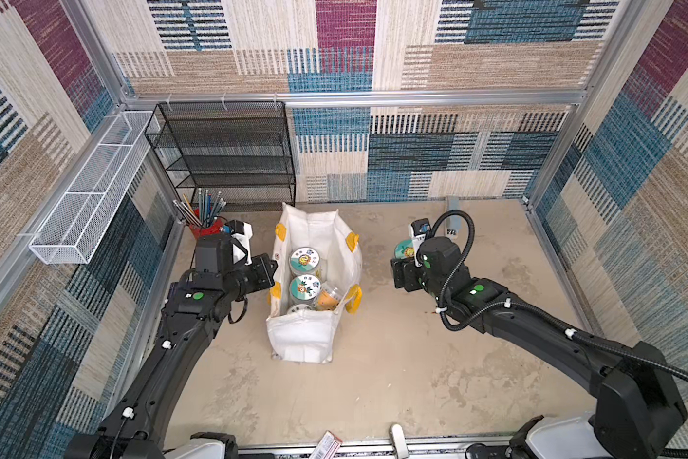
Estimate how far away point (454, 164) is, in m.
1.17
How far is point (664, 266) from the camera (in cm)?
76.0
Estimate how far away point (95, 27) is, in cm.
81.9
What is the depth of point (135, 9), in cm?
79.7
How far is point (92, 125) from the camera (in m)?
0.85
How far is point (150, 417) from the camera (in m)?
0.42
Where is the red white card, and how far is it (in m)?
(324, 452), 0.768 m
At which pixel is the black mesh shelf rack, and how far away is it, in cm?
(201, 144), 109.0 cm
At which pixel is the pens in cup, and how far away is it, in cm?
(208, 211), 106.6 cm
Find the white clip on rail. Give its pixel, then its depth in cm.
(399, 440), 76.1 cm
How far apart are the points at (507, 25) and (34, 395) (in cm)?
123.1
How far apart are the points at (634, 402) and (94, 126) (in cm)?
110.6
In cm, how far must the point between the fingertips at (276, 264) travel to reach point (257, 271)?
10.3
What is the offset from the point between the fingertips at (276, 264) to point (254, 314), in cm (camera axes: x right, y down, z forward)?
-2.7, 9.2, -9.0
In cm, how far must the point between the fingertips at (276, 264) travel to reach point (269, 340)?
16.6
